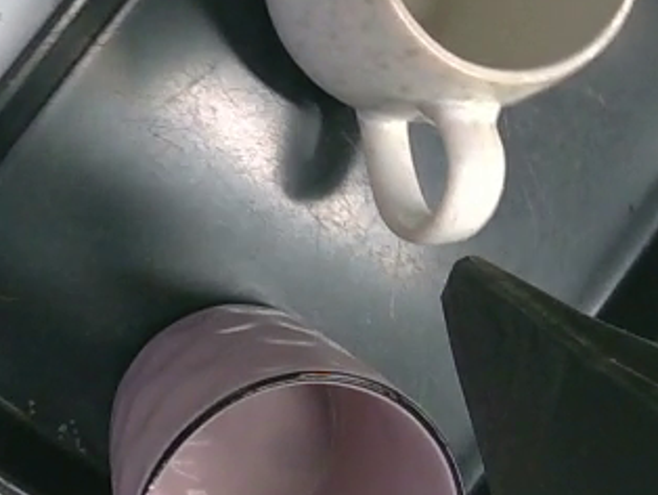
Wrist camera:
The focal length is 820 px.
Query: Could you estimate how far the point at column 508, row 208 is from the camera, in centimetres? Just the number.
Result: 31.1
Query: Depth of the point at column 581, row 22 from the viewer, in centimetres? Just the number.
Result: 22.1
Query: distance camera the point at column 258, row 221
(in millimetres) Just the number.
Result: 280
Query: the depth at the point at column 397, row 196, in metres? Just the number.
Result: 0.250
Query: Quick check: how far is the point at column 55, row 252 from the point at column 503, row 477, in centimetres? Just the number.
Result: 17.6
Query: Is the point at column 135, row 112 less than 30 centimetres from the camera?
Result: Yes.
